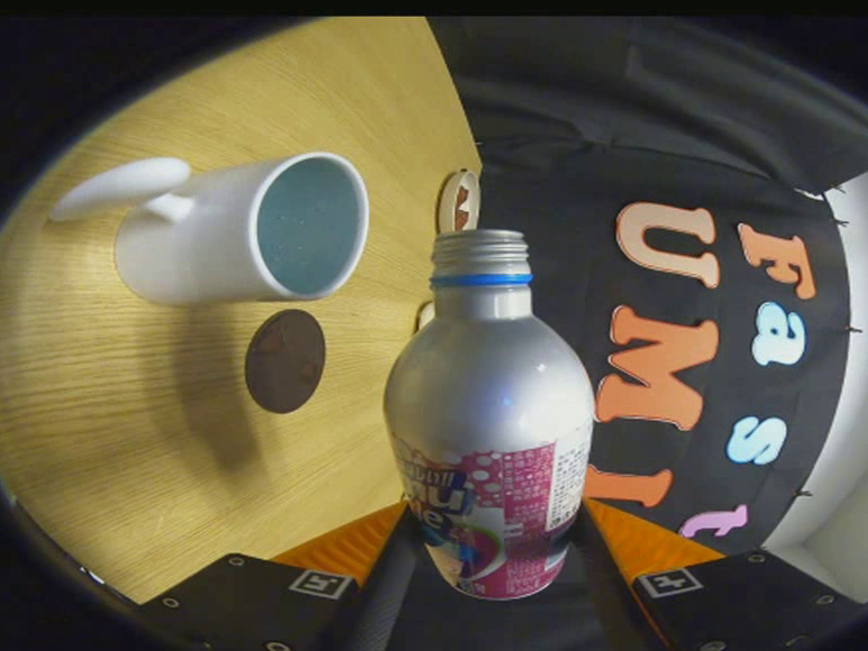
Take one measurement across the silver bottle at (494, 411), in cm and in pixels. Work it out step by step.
Physical span: about 6.2 cm
Endpoints: (390, 438), (590, 388)
Span in pixels = sqrt((590 - 390)^2 + (438 - 388)^2) = 206 px
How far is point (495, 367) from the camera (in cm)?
9.4
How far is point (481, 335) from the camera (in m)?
0.10
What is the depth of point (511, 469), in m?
0.10
